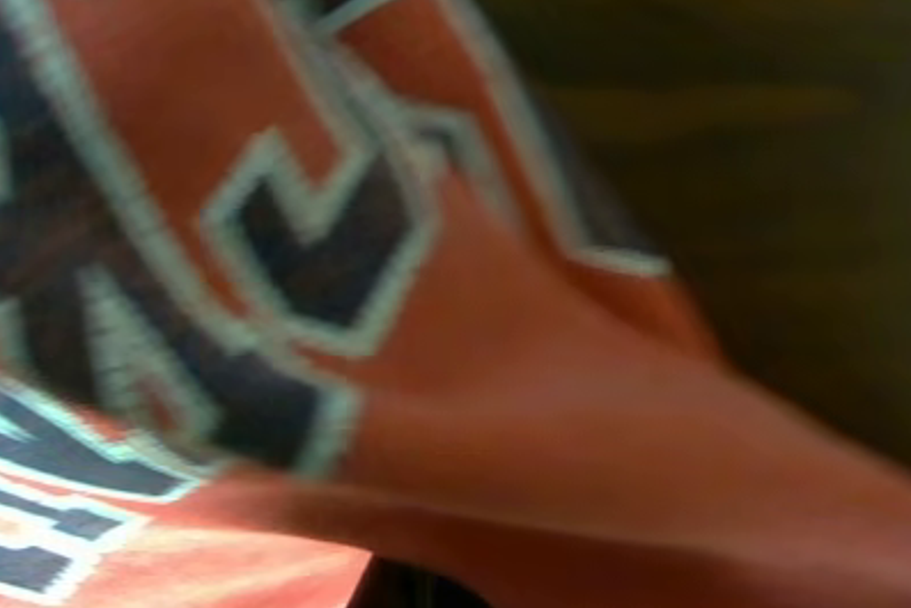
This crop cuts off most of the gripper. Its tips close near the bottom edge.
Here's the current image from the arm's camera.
Along the line the hand is pointing, how far ahead of the fingertips does the T-shirt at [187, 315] lie? Roughly 7 millimeters.
How much higher or lower than the tool line is the T-shirt, as seen by the wrist camera? Up by 36 millimeters.
Sideways move to line up with the T-shirt, please. Left by 26 millimeters.
